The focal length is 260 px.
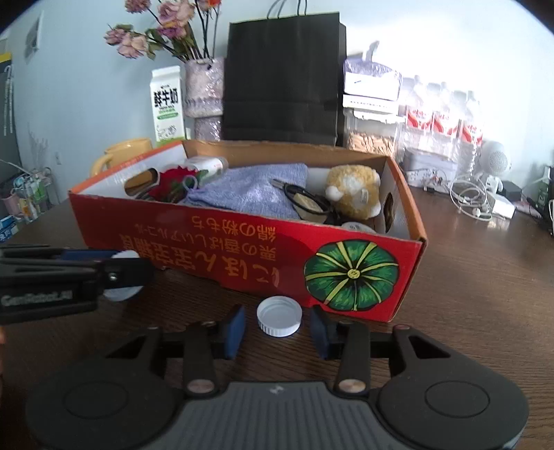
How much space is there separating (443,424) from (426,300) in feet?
0.577

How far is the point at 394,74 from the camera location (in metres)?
0.338

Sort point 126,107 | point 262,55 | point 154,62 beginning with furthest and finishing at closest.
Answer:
1. point 126,107
2. point 154,62
3. point 262,55

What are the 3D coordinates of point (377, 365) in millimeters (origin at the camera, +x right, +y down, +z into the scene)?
(61, 71, 139)

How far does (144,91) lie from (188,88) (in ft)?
1.121

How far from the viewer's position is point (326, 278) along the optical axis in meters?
0.160

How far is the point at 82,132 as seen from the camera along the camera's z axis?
879 mm

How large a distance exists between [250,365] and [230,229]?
0.085 metres

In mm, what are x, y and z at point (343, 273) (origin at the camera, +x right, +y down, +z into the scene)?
(40, 15, 154)

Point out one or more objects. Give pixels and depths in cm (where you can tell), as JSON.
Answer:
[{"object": "snack jar", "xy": [372, 138], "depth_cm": 42.6}, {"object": "box", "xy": [242, 249], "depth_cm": 16.7}, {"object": "white cap", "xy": [121, 293]}]

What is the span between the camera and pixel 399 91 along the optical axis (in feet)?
1.163

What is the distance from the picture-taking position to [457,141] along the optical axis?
1.360 feet

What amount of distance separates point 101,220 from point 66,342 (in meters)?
0.117

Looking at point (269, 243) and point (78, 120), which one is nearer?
point (269, 243)

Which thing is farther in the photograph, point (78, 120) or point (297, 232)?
point (78, 120)

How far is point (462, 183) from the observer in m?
0.406

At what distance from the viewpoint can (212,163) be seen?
342mm

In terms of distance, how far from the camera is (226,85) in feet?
1.576
